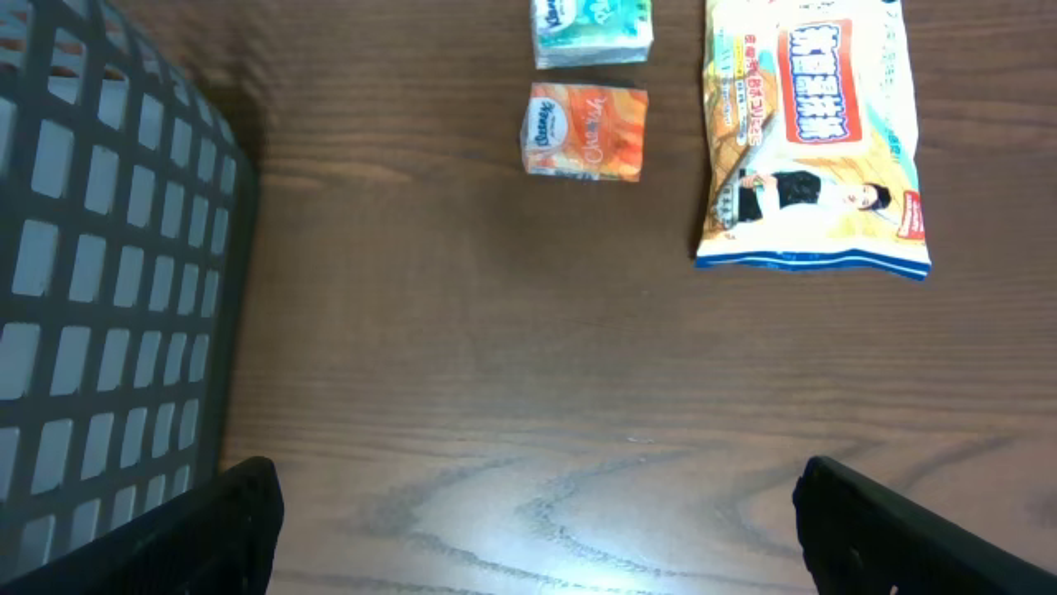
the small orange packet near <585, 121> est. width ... 2.9 inches
